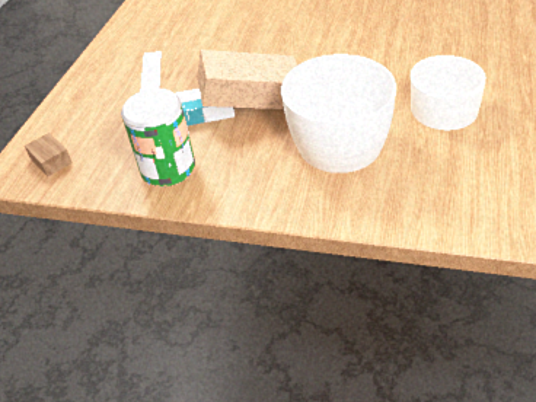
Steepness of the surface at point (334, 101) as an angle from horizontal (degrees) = 77°
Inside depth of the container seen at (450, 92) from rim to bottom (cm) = 5 centimeters
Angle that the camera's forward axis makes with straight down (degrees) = 44°
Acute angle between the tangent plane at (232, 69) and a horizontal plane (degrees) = 16°
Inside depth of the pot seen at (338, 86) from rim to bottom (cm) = 9 centimeters
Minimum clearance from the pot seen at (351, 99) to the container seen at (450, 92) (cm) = 5 centimeters
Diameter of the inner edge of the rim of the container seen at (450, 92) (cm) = 9 centimeters
